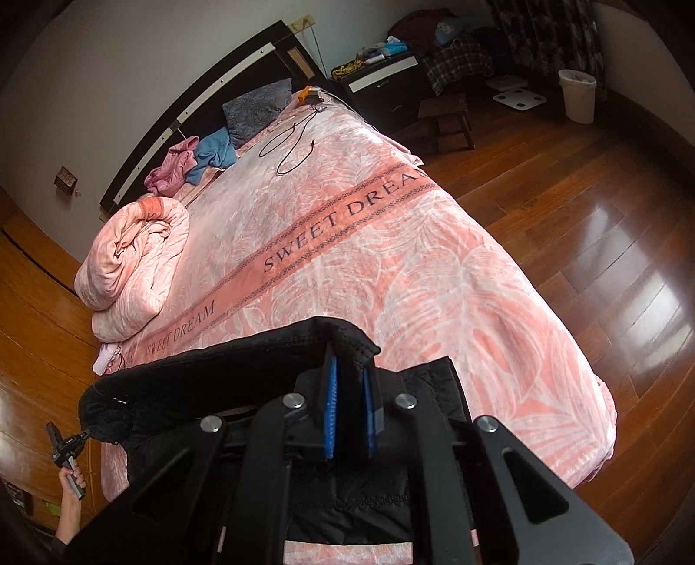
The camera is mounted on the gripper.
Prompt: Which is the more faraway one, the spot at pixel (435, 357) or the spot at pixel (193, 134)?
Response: spot at pixel (193, 134)

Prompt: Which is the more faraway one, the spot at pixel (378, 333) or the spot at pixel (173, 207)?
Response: spot at pixel (173, 207)

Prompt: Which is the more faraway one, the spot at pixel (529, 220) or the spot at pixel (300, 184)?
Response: spot at pixel (529, 220)

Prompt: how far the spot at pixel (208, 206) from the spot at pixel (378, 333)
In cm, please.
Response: 105.6

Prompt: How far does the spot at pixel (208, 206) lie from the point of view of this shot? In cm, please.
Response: 104.7

